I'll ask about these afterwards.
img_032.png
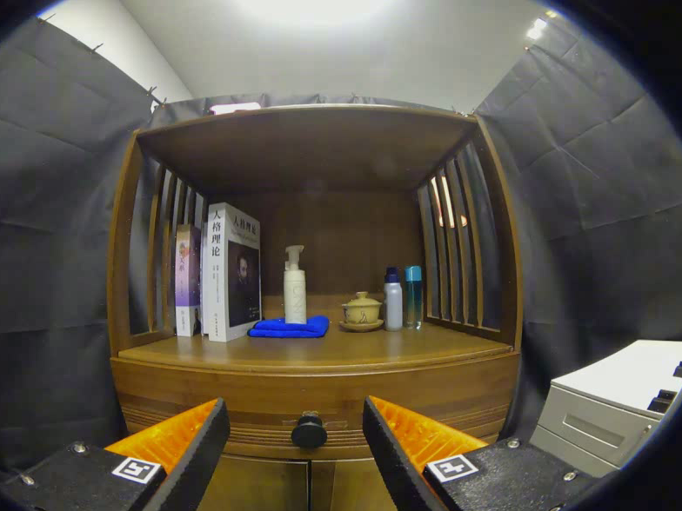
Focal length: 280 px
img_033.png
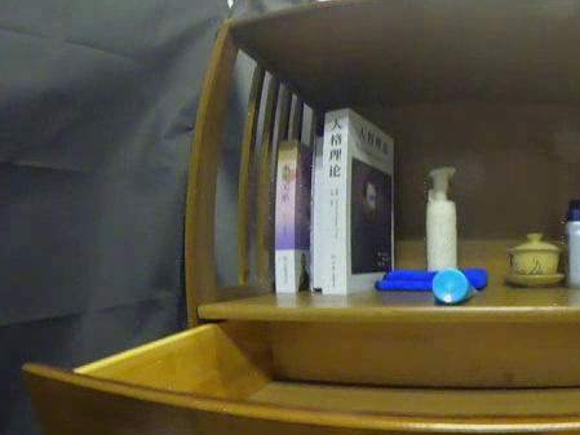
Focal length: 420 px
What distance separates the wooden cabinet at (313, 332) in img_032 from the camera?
0.478 metres.
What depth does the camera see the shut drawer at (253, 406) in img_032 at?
0.269 metres.
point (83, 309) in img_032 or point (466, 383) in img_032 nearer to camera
Point (466, 383) in img_032.
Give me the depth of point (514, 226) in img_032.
0.331 metres.
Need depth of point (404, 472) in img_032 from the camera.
0.069 metres.
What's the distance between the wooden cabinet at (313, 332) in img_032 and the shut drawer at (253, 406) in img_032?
0.219 metres.
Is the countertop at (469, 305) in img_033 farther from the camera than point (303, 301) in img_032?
Nope.
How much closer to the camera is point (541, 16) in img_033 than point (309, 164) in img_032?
0.153 metres.
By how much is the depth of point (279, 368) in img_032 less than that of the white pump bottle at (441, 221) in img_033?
0.277 metres.
